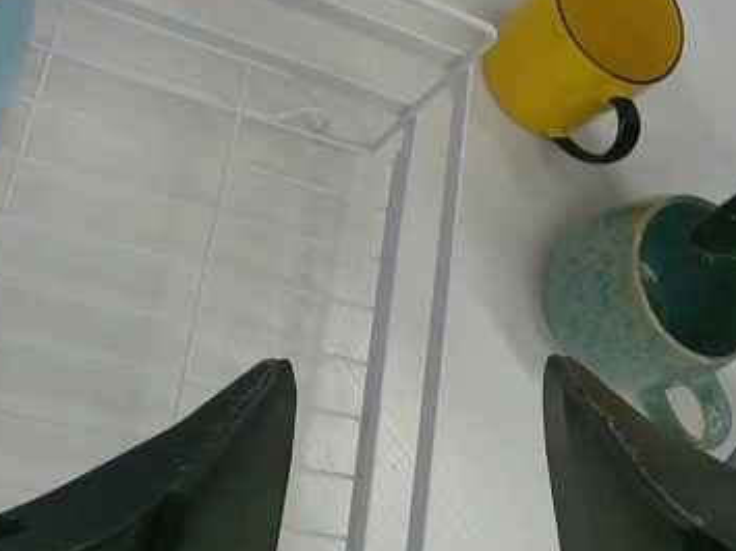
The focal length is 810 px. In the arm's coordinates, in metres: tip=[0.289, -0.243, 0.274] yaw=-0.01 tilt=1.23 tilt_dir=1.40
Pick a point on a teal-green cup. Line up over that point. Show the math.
Teal-green cup: pixel (618, 293)
Where the gripper would land: (188, 479)
Error right in the picture ~ 0.196 m
Error up in the picture ~ 0.095 m
Picture right, in the arm's axes = (cos(yaw), sin(yaw)) = (cos(-0.01), sin(-0.01)) = (1.000, -0.010)
Picture up, in the arm's axes = (-sin(yaw), cos(yaw)) = (0.010, 1.000)
Move = error right * picture right + error up * picture up = 0.196 * (1.000, -0.010) + 0.095 * (0.010, 1.000) = (0.197, 0.093) m
New position = tip + move = (0.289, -0.243) + (0.197, 0.093) = (0.486, -0.150) m
Length of the move = sqrt(0.197**2 + 0.093**2) = 0.218 m
Already lined up (within 0.02 m)? 0.218 >= 0.02, so no
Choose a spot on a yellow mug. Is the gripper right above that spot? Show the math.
Yellow mug: pixel (569, 61)
Where the gripper would land: (188, 479)
Error right in the picture ~ 0.168 m
Error up in the picture ~ 0.219 m
Picture right, in the arm's axes = (cos(yaw), sin(yaw)) = (cos(-0.01), sin(-0.01)) = (1.000, -0.010)
Picture up, in the arm's axes = (-sin(yaw), cos(yaw)) = (0.010, 1.000)
Move = error right * picture right + error up * picture up = 0.168 * (1.000, -0.010) + 0.219 * (0.010, 1.000) = (0.170, 0.217) m
New position = tip + move = (0.289, -0.243) + (0.170, 0.217) = (0.459, -0.026) m
Length of the move = sqrt(0.170**2 + 0.217**2) = 0.276 m
Lined up (within 0.02 m)? 0.276 >= 0.02, so no
